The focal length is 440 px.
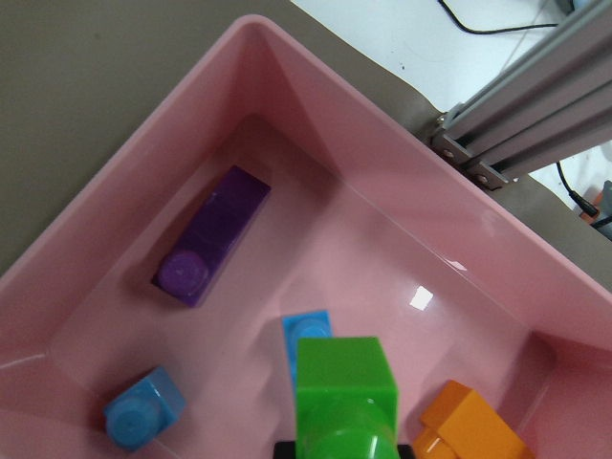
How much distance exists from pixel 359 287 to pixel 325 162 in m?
0.095

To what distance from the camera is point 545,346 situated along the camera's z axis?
0.338 metres

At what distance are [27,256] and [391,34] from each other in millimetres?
417

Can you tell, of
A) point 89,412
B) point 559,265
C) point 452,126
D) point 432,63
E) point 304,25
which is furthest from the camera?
point 432,63

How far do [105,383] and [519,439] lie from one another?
0.277 metres

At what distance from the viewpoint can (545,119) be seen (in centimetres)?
25.4

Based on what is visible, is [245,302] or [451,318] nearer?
[245,302]

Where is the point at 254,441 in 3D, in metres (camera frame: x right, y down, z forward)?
(-0.035, 0.144, 0.298)

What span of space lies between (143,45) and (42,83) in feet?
0.248

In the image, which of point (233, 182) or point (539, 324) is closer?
point (233, 182)

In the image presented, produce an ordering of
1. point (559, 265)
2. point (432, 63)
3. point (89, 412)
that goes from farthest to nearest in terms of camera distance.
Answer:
point (432, 63)
point (89, 412)
point (559, 265)

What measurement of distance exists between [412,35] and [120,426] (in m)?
0.456

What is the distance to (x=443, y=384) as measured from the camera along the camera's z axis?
322 millimetres

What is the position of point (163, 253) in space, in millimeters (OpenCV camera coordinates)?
(-99, 18, 307)

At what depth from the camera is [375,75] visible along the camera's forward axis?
13.73 inches

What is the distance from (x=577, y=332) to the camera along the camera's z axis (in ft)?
0.970

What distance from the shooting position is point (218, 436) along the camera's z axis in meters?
0.295

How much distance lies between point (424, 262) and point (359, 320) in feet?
0.219

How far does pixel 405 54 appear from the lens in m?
0.478

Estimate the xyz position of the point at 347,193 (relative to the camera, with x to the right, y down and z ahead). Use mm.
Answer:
(30, -26, 332)

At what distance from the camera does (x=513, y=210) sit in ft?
1.150

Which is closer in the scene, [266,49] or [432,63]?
[266,49]

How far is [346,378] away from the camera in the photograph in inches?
5.33
